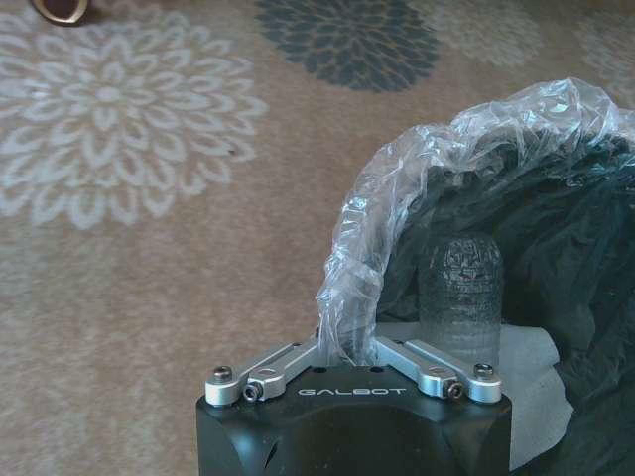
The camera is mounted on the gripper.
Q: How far away from the viewer does the point at (477, 198) sit? Round it. Say it as you would aloud.
A: Twenty centimetres
Q: How far away from the viewer does the point at (108, 342) sit? Round it. Say it as you would aloud.
A: Forty-two centimetres
Q: How far away from the viewer does the point at (197, 246) sit? Round it. Say it as you would aloud.
A: Fifty centimetres
